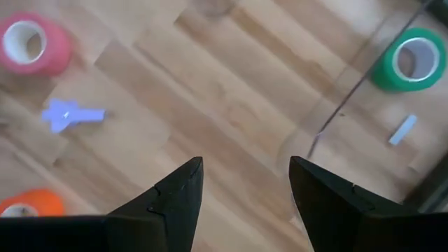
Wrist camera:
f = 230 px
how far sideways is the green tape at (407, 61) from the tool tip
right: 187 mm

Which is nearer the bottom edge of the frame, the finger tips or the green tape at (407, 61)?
the finger tips

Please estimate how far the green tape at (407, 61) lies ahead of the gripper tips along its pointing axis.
161 mm

